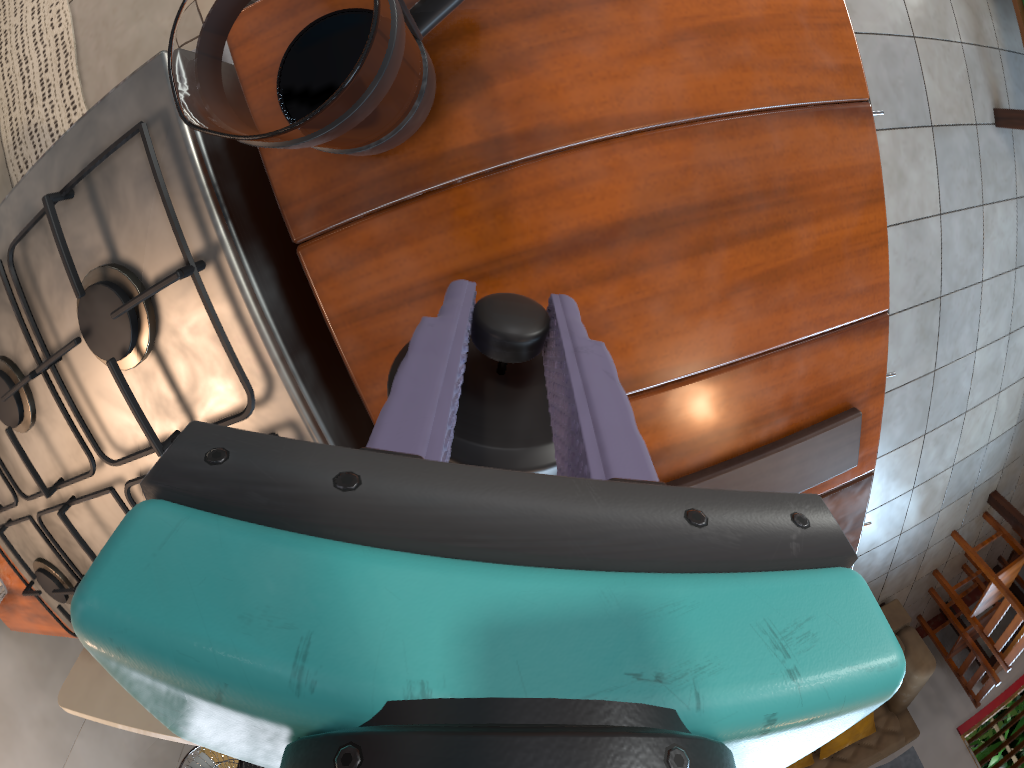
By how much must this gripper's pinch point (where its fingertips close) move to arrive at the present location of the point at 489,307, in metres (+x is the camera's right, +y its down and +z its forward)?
(-0.008, 0.001, -0.023)

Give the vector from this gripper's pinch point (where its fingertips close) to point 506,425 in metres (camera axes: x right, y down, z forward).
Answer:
(-0.001, 0.047, -0.019)

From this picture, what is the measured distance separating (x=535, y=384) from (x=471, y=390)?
0.028 m

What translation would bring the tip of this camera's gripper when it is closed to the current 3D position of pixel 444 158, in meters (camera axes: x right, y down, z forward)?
(-0.047, -0.129, 0.105)

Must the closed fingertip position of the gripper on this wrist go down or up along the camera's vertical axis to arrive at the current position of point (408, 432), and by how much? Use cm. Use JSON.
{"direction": "down", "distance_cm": 4.1}

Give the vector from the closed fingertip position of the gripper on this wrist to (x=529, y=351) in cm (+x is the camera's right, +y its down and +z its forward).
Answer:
(0.8, 1.8, -2.4)

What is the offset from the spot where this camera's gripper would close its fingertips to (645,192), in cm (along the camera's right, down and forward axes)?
(10.0, -11.1, 12.1)

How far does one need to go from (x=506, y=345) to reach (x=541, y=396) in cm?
3.4

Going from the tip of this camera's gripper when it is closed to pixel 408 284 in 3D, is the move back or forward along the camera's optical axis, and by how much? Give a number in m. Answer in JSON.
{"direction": "forward", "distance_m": 0.144}

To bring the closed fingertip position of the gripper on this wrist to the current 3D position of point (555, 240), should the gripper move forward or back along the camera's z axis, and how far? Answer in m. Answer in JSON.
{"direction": "forward", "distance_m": 0.134}

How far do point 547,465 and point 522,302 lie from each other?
6.5 centimetres

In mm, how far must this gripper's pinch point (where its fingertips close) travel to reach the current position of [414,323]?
174

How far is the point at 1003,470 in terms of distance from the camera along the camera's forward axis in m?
1.738

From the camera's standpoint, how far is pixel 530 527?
7.0 centimetres

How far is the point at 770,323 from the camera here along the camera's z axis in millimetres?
374

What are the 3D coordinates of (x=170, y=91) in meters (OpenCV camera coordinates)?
(-0.245, -0.210, 0.235)

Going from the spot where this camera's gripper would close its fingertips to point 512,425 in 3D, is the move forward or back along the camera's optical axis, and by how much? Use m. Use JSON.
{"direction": "back", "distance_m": 0.019}

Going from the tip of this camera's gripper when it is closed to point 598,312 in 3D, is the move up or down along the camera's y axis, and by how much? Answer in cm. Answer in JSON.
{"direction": "up", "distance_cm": 2.5}

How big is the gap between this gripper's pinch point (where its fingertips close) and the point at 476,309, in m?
0.026

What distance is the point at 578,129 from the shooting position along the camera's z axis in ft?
1.004
